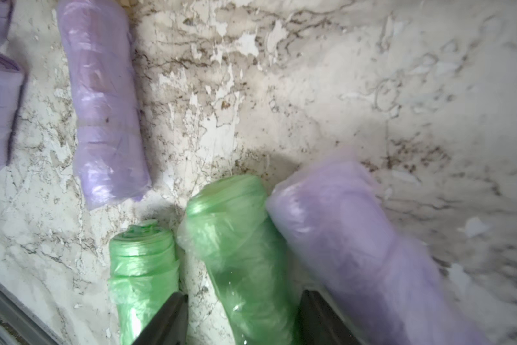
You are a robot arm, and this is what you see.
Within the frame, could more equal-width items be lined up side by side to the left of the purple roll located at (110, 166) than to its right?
no
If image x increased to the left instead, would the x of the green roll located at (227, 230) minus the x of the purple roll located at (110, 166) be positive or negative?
negative
